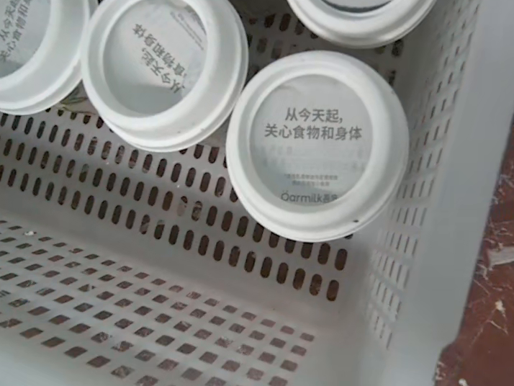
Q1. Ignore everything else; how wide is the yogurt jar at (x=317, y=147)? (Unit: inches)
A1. 2.8

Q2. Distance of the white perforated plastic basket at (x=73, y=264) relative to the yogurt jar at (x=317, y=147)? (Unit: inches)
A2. 6.0

